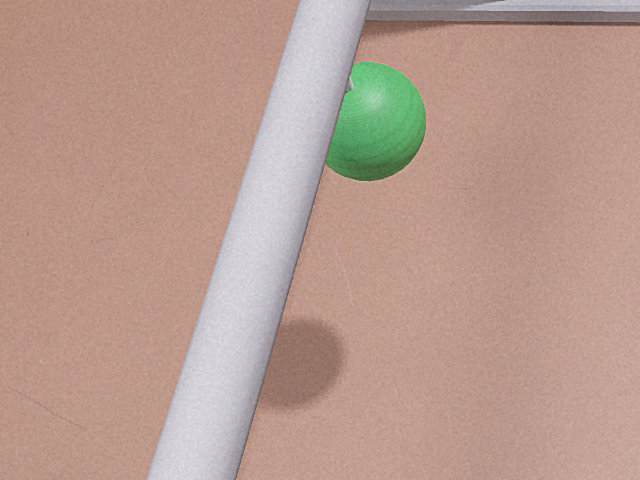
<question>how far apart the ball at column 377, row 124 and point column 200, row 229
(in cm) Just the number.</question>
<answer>21.6</answer>
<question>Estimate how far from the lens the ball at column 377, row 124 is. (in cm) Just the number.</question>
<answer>33.7</answer>
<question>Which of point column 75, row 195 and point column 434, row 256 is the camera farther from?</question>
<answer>point column 75, row 195</answer>
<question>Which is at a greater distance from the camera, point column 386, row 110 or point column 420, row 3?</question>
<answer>point column 420, row 3</answer>
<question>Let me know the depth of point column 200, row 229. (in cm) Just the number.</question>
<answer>53.6</answer>
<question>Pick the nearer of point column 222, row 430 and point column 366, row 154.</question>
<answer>point column 222, row 430</answer>
